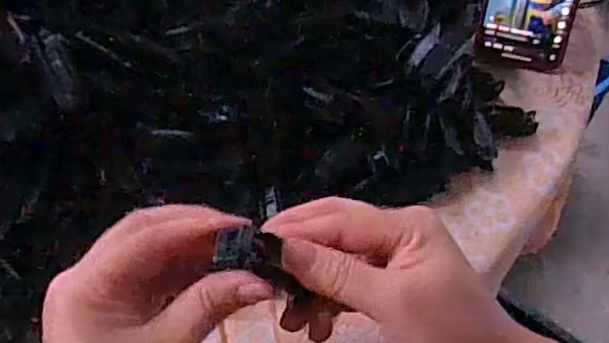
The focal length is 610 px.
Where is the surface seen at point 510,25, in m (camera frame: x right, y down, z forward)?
(0.172, -0.121, 0.498)

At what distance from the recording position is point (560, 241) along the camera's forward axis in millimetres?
1290

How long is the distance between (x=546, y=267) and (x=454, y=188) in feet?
3.143

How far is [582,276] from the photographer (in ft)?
4.020

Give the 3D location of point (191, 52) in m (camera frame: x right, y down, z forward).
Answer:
(-0.068, -0.074, 0.389)

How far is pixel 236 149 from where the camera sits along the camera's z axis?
386mm

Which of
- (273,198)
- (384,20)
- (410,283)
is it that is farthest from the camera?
(384,20)

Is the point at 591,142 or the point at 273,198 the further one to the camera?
the point at 591,142

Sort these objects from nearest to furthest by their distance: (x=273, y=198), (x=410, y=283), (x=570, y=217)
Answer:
(x=410, y=283) → (x=273, y=198) → (x=570, y=217)

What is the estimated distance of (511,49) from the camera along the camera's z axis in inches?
19.81

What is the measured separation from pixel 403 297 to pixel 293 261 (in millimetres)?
49

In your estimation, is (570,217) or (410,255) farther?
(570,217)

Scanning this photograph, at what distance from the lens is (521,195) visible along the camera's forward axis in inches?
16.37

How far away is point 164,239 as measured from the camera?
0.258 m

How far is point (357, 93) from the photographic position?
1.337 feet

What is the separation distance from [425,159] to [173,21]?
7.23 inches

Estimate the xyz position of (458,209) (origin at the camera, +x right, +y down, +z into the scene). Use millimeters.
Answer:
(105, 26, 410)

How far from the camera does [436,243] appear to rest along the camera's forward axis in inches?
10.46

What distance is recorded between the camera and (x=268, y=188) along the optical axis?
38.7 centimetres

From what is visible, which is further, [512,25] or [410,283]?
[512,25]

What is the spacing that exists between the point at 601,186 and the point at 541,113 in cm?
101.8

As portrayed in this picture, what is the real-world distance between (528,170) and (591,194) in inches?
40.91

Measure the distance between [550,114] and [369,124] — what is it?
0.167 metres
